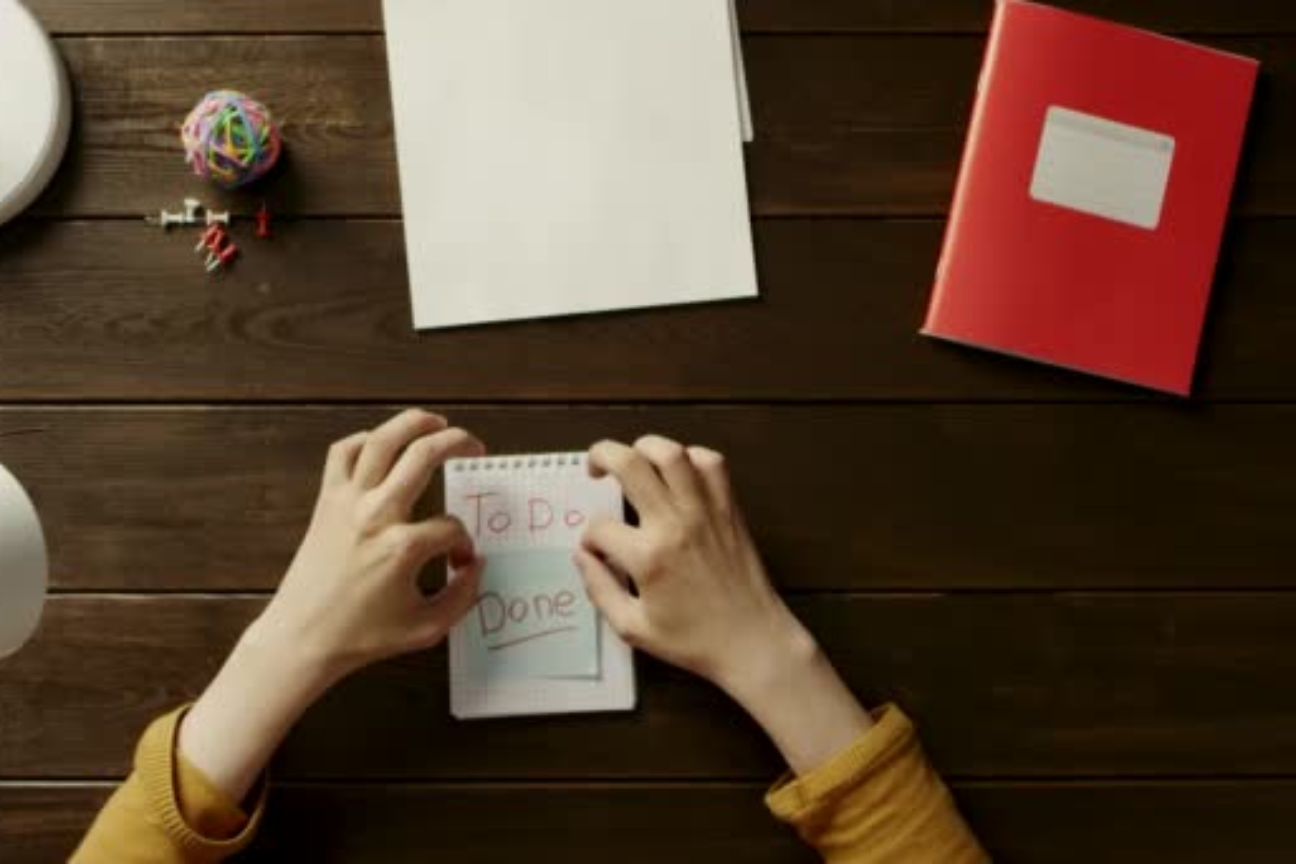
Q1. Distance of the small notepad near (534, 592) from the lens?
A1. 875 millimeters

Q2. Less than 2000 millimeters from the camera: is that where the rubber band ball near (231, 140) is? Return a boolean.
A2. True

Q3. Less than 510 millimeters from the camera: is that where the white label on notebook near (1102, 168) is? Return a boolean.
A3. False

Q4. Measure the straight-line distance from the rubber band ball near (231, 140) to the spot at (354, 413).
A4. 160 millimeters

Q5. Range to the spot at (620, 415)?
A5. 891 millimeters

